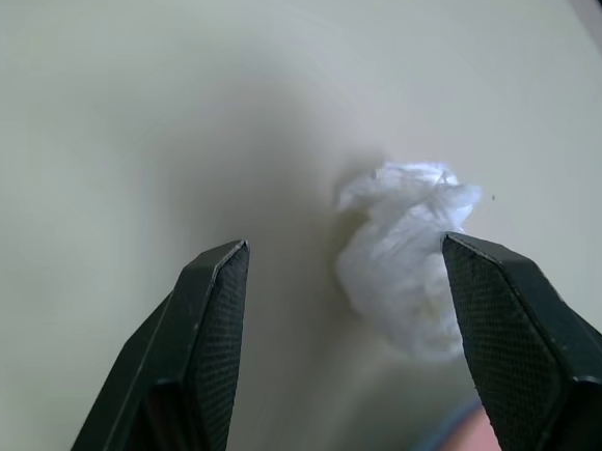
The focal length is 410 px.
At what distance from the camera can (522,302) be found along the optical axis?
0.07 metres

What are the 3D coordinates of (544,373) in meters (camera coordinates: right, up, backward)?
(0.036, -0.022, -0.060)

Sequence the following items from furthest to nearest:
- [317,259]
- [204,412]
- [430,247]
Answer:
[317,259], [430,247], [204,412]

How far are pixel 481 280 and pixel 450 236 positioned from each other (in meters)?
0.02

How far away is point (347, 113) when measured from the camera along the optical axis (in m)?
0.17

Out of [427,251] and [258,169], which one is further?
[258,169]

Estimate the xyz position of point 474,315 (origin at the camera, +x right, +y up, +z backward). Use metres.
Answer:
(0.035, -0.018, -0.083)

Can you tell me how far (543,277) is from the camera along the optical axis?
7.1 centimetres

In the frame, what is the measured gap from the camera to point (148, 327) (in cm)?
6.6

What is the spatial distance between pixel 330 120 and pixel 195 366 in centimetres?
12.8

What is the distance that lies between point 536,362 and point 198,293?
54 mm

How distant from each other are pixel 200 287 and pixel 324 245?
0.08 meters

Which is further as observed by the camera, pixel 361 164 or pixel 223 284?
pixel 361 164

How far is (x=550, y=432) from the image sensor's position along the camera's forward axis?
0.06 meters

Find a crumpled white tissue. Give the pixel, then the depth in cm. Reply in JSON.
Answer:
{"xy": [407, 250], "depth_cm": 11.1}

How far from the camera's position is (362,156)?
0.17m

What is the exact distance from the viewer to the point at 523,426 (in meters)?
0.07

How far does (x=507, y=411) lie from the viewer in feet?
0.23
